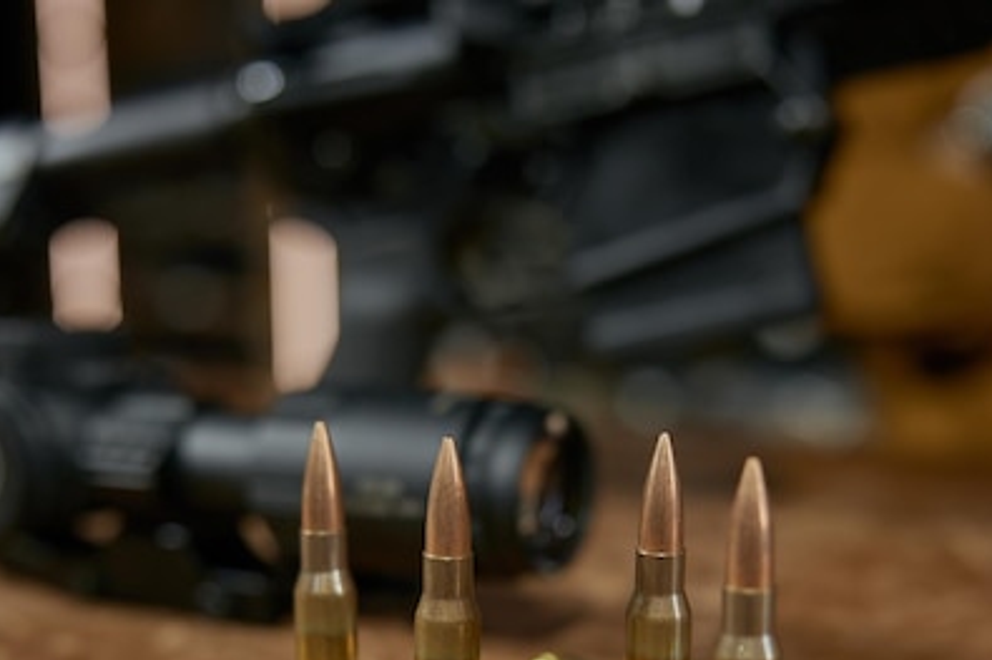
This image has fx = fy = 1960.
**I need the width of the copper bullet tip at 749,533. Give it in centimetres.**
~0.7 cm.

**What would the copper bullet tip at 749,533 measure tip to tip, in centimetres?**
~2.2 cm.

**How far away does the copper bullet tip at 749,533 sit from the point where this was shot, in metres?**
~0.332 m.

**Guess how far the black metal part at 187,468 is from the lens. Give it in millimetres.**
~481 mm.

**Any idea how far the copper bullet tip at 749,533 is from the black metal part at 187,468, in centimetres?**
~19.3 cm.

